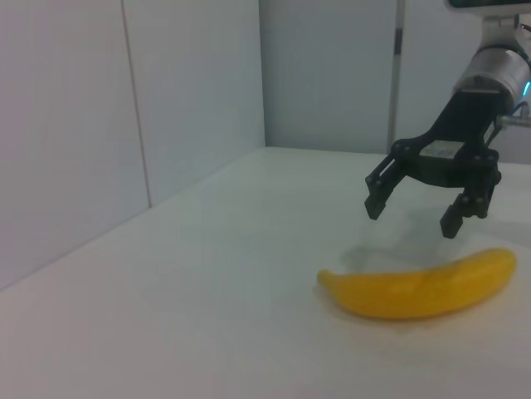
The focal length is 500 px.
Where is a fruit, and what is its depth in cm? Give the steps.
Position in the image: (419, 287)
Opposite edges: (334, 299), (511, 277)
Size in pixels = √((511 − 334)² + (299 − 277)²) = 178 px
Actual size ≈ 15.5 cm
Distance = focal length × actual size ÷ size in pixels = 500 × 15.5 ÷ 178 = 43.5 cm
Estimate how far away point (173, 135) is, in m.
0.680
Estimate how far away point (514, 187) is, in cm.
66.8
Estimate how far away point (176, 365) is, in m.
0.366
